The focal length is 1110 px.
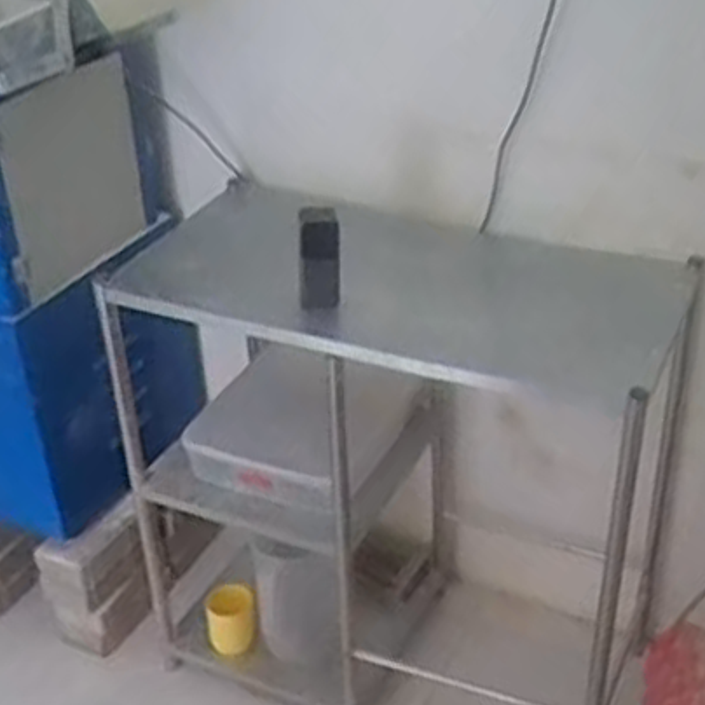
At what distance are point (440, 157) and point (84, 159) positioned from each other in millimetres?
574

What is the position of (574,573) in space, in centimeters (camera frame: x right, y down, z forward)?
(39.6, 39.3, 194.9)

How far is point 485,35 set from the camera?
4.809ft

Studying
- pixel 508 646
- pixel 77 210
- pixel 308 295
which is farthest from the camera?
pixel 508 646

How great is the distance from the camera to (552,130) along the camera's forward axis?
1.493 metres

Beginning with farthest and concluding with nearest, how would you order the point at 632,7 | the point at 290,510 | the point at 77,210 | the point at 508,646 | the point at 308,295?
the point at 508,646 > the point at 77,210 > the point at 290,510 > the point at 308,295 > the point at 632,7

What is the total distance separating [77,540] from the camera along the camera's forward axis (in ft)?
6.093

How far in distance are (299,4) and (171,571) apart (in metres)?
1.082

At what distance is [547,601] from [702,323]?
0.660m

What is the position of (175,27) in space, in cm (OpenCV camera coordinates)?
(-26.5, -48.9, 168.0)

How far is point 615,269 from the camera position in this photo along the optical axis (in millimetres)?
1555

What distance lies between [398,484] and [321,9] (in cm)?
81.2

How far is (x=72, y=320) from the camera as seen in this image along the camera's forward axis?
1633mm

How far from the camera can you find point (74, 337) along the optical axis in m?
1.663

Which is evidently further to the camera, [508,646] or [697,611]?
[508,646]

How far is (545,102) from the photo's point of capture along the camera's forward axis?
4.850 feet

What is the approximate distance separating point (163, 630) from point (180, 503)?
1.174 ft

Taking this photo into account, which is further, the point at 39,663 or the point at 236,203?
the point at 39,663

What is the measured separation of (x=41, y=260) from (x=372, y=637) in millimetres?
855

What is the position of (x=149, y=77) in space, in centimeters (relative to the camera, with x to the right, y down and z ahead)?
(-31.5, -42.7, 174.1)

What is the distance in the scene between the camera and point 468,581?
2.037m

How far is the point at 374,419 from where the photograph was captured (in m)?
1.853

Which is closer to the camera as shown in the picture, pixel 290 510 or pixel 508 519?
pixel 290 510
